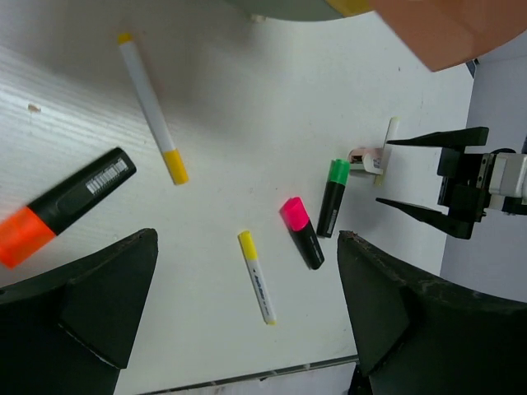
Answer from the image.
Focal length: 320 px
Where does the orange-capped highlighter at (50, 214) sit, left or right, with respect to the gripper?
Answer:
left
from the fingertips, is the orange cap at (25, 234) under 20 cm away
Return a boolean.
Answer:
True
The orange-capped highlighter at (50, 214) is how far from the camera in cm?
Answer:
20.9
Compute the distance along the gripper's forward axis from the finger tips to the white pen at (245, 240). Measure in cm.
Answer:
10.0
